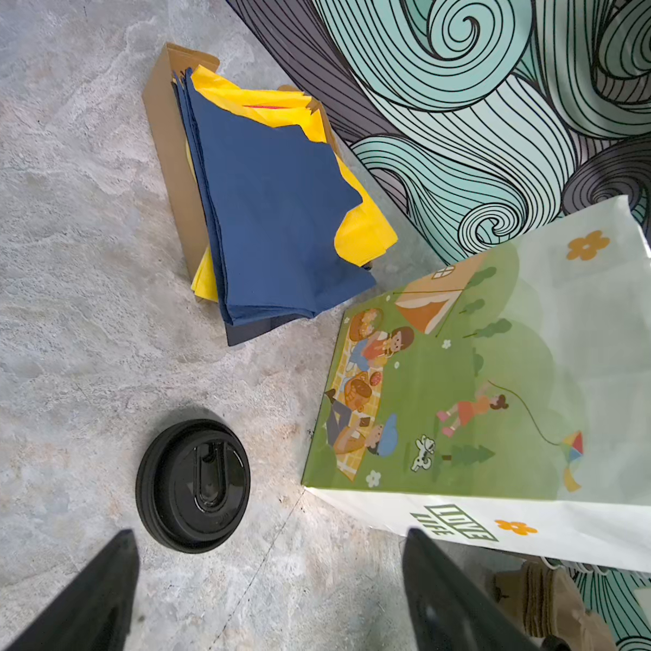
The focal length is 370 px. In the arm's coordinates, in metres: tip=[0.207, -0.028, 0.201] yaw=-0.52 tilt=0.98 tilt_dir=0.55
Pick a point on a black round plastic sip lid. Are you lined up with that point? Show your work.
Black round plastic sip lid: at (193, 471)
Going straight down, the gripper lands at: (93, 505)
Gap right in the image ≈ 0.058 m
Gap up in the image ≈ 0.019 m
Image right, in the arm's axes = (cos(yaw), sin(yaw)) = (cos(-0.52), sin(-0.52)) = (0.868, -0.497)
Image up, in the arm's axes = (-sin(yaw), cos(yaw)) = (0.497, 0.868)
Move = gap right × image right + gap up × image up = 0.058 × (0.868, -0.497) + 0.019 × (0.497, 0.868) = (0.060, -0.012) m
Goal = tip + move = (0.207, -0.028) + (0.060, -0.012) = (0.267, -0.040) m
Length of the move = √(0.060² + (-0.012)²) = 0.061 m
Lined up (within 0.02 m)? 0.061 ≥ 0.02, so no
